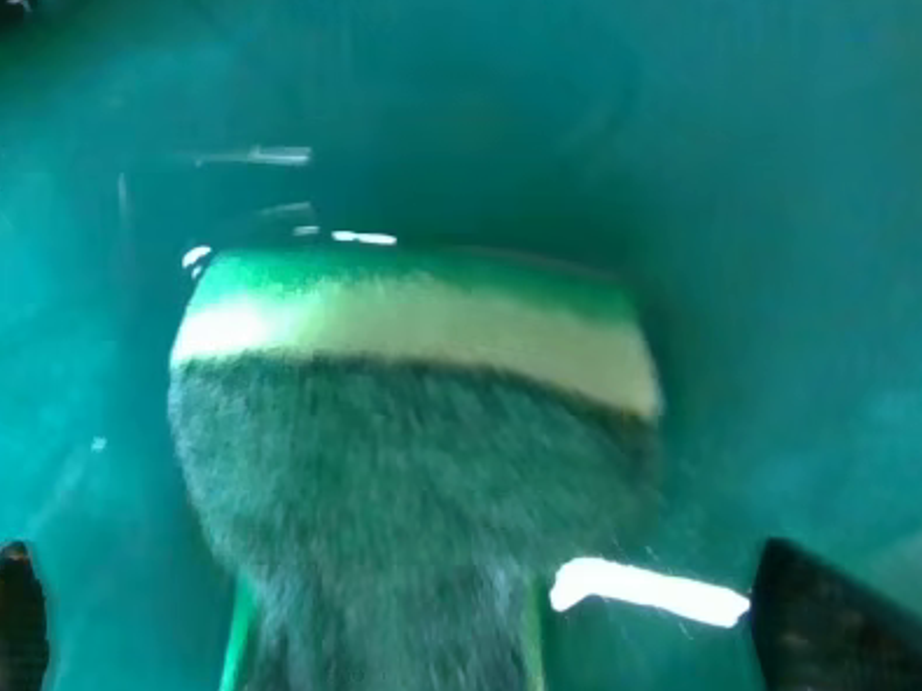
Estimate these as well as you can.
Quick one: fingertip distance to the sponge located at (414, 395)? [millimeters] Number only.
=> 29
